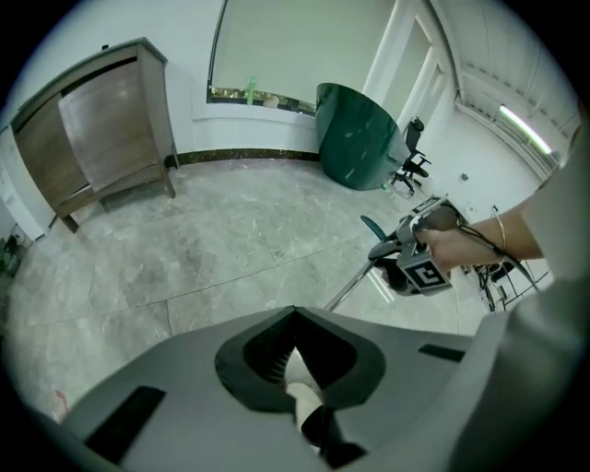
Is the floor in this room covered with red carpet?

No, the floor has a grey, marble-like surface.

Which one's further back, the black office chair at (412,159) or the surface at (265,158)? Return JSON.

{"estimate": "black office chair at (412,159)"}

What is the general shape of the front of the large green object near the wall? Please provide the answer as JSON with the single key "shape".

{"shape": "curved"}

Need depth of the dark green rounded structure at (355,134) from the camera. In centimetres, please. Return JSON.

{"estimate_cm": 78}

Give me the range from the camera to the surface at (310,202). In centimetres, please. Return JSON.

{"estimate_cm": 87}

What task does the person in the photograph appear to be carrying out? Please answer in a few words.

Operating a hand-held gripper device

